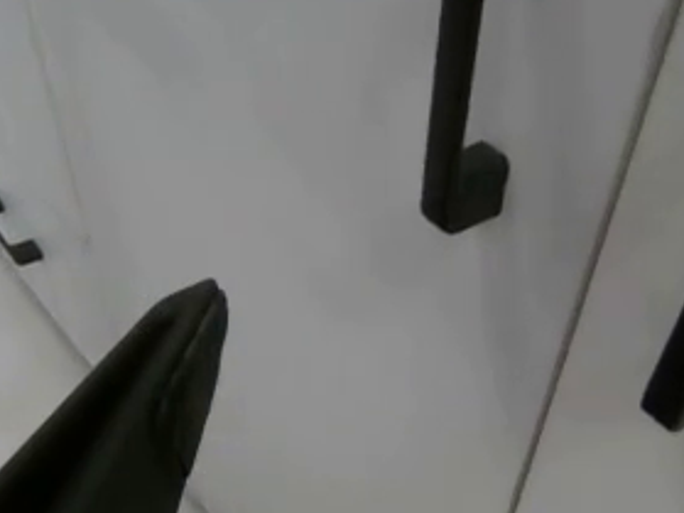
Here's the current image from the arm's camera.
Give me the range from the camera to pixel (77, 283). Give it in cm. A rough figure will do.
69 cm
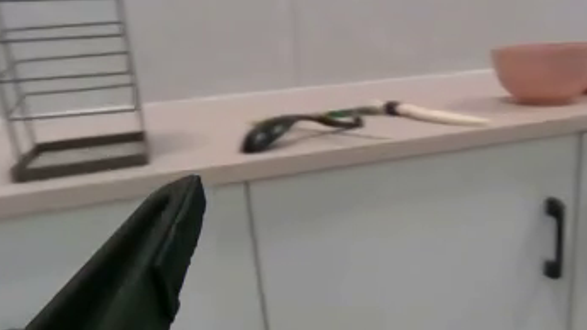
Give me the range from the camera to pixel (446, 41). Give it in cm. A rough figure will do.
122 cm
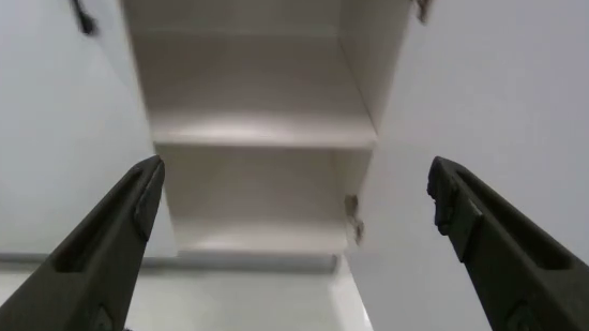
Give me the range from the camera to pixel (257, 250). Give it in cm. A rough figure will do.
74 cm
